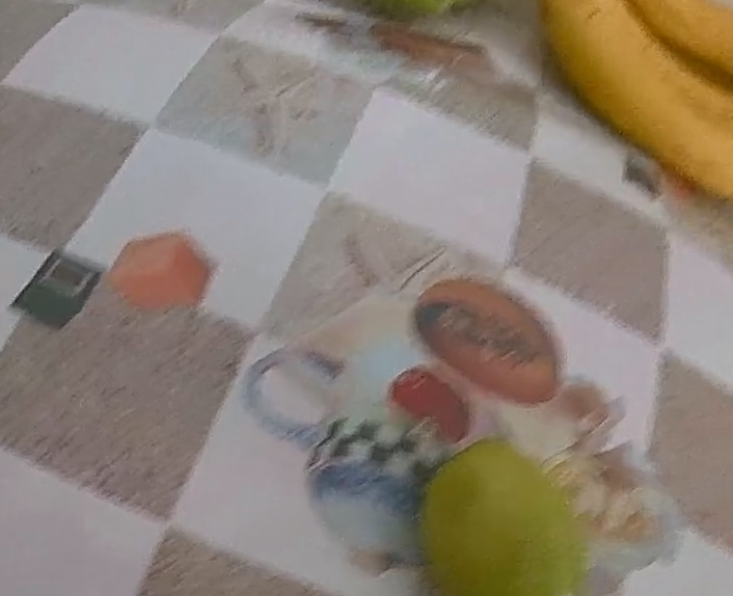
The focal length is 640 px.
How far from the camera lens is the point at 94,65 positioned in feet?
0.737

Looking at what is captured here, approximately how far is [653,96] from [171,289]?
0.229 metres

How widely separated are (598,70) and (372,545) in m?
0.233

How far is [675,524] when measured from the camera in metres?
0.185

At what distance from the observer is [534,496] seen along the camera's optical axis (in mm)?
140

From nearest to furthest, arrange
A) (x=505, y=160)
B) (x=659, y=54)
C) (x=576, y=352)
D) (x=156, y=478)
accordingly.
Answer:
(x=156, y=478) < (x=576, y=352) < (x=505, y=160) < (x=659, y=54)

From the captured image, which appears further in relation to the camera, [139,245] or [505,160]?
[505,160]

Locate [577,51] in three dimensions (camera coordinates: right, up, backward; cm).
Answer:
(10.0, 11.8, -27.3)

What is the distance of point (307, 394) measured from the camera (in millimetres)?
177

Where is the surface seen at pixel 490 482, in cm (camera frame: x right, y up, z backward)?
(2.9, -4.1, -14.1)

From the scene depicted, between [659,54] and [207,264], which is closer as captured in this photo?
[207,264]

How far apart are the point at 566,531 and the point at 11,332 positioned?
0.523ft

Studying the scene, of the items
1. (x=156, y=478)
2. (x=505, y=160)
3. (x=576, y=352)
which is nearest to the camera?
(x=156, y=478)

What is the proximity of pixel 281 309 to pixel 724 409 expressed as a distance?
16.8 cm

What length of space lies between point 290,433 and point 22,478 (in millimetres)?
74

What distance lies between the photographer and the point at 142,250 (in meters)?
0.188

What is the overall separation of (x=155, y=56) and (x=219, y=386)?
0.473ft

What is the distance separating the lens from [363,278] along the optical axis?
20.2 cm

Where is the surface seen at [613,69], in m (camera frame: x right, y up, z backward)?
(0.115, 0.110, -0.269)

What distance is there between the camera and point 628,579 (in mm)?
171

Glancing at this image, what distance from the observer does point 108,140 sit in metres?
0.207

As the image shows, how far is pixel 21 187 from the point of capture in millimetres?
190

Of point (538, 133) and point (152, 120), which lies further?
point (538, 133)
